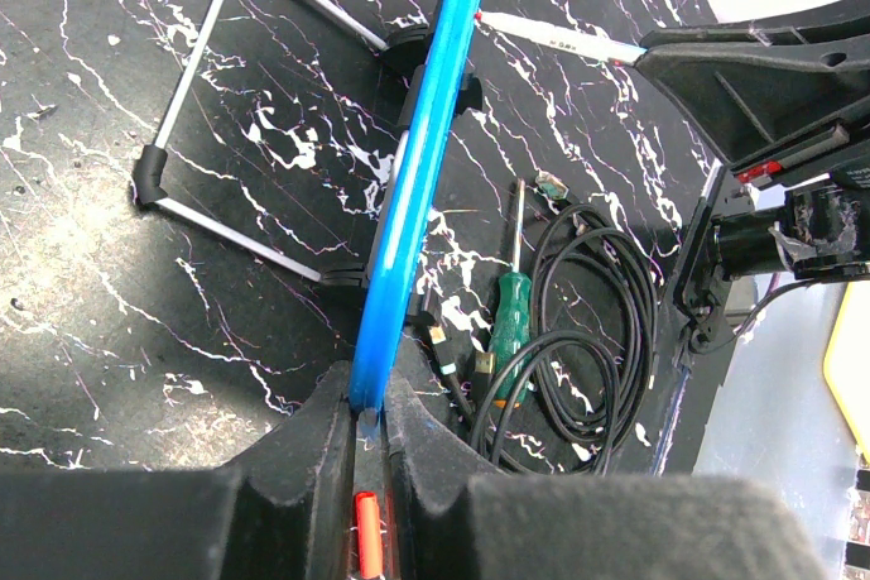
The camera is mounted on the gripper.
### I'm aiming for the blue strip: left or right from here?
Right for the blue strip.

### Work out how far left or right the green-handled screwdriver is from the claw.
0.087 m right.

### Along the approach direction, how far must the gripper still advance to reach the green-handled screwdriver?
About 0.125 m, forward only.

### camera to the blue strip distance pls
Roughly 0.090 m from the viewpoint.

